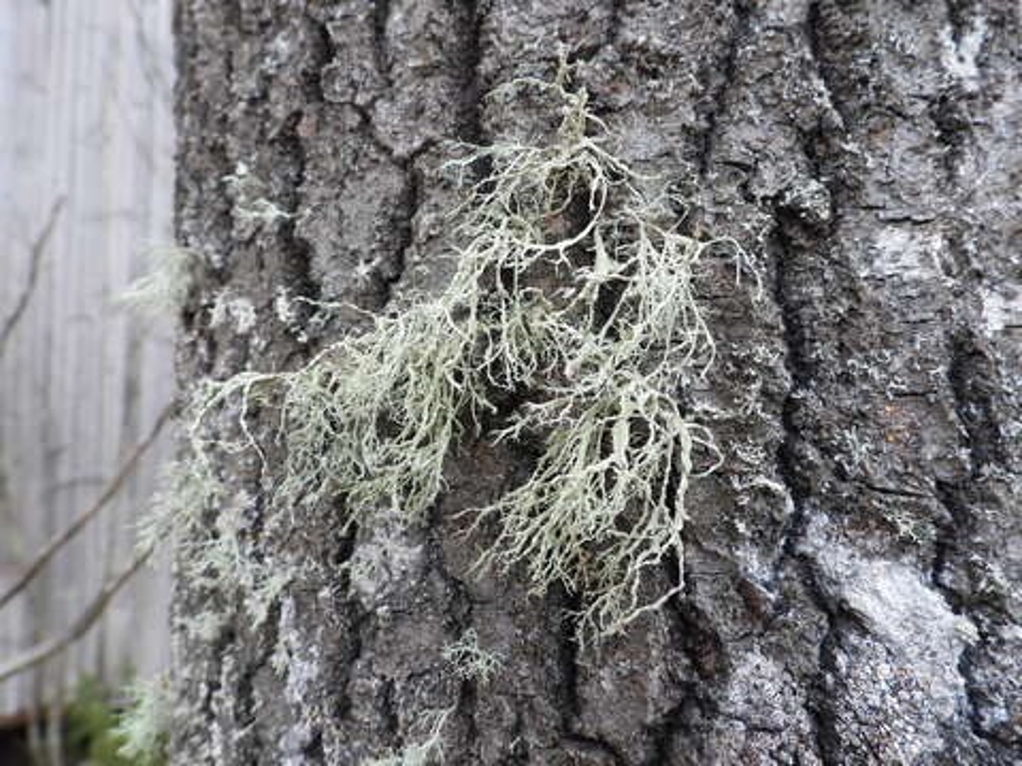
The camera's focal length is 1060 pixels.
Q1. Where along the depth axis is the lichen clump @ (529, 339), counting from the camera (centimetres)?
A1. ~17.6 cm.

